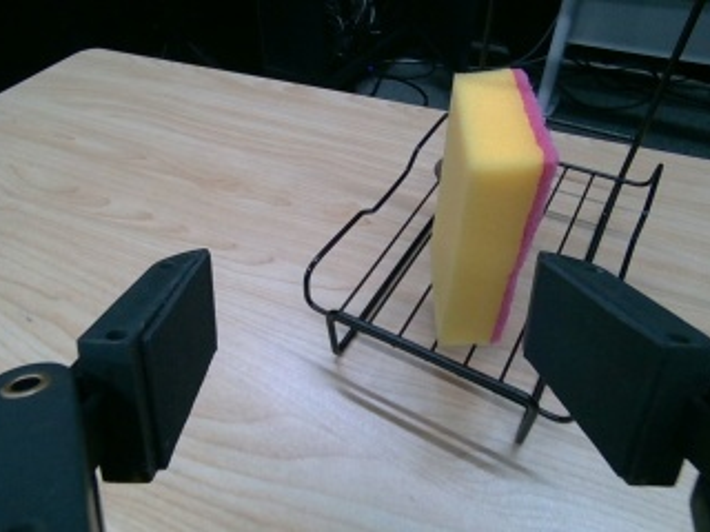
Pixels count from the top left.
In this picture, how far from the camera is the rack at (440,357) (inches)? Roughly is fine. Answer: 9 in
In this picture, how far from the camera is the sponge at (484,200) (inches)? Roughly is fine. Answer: 7 in
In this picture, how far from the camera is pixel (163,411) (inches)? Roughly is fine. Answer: 3 in
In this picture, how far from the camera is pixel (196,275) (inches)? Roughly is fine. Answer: 3 in
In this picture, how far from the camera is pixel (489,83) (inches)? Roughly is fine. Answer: 8 in
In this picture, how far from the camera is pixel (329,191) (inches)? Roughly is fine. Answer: 15 in
